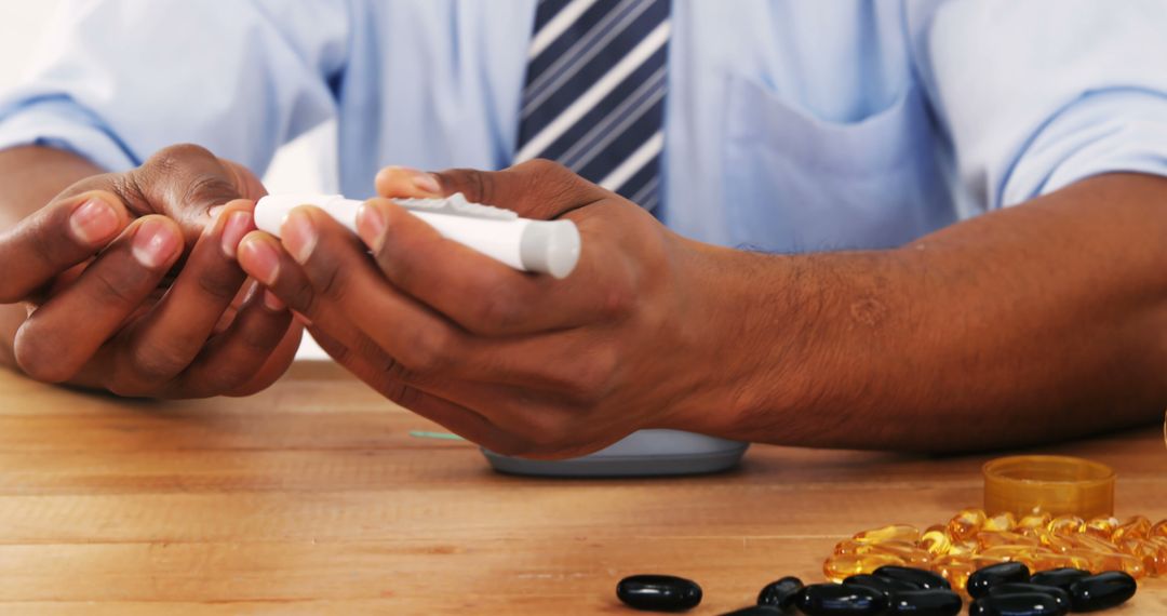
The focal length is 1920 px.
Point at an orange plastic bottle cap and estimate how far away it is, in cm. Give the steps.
Position in the image: (1049, 485)
Edges: (986, 483), (1113, 489)
Span in the image = √((1113 − 986)² + (489 − 483)²) = 127 px
True span ≈ 4.2 cm
Distance from the camera = focal length × true span ÷ span in the image = 1920 × 4.2 ÷ 127 = 63.5 cm
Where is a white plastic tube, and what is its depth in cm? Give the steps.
Position in the image: (456, 228)
Edges: (260, 200), (578, 246)
Span in the image = √((578 − 260)² + (246 − 200)²) = 321 px
True span ≈ 8.6 cm
Distance from the camera = focal length × true span ÷ span in the image = 1920 × 8.6 ÷ 321 = 51.4 cm
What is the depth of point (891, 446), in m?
0.719
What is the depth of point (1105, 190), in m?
0.786
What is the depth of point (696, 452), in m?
0.691
